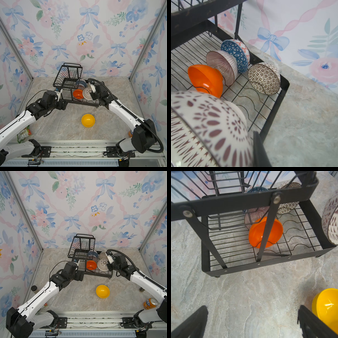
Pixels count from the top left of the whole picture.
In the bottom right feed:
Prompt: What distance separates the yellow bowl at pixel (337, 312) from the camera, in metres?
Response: 0.269 metres

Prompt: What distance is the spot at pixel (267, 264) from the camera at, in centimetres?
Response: 29.7 centimetres

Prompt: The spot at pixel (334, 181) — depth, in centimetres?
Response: 55.1 centimetres

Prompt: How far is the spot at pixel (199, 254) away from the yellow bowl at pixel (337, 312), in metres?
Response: 0.467 metres

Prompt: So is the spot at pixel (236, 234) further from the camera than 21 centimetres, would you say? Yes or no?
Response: yes

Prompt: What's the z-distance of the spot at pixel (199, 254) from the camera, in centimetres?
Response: 33.3 centimetres

